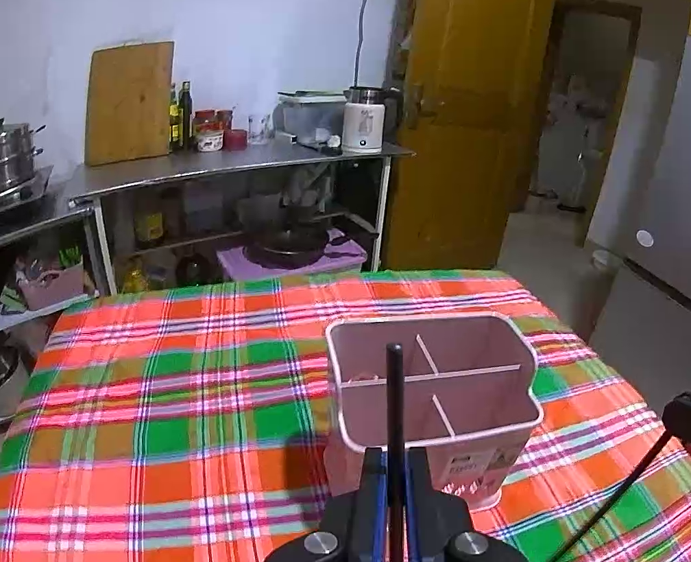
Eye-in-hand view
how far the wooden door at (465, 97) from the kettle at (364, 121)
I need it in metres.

0.581 m

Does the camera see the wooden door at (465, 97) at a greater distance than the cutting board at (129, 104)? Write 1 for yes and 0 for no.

1

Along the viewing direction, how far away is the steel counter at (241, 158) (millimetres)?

1339 mm

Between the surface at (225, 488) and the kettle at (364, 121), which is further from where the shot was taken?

The kettle at (364, 121)

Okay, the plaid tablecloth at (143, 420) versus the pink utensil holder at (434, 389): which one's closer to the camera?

The pink utensil holder

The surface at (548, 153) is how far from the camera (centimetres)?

338.3 cm

